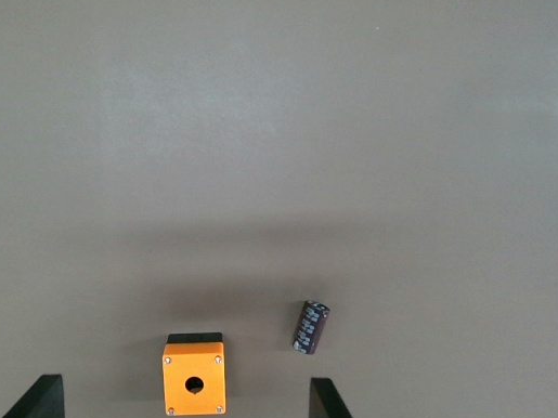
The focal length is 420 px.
The orange cube seen at [193, 379] sits 36 cm from the gripper's fingertips.
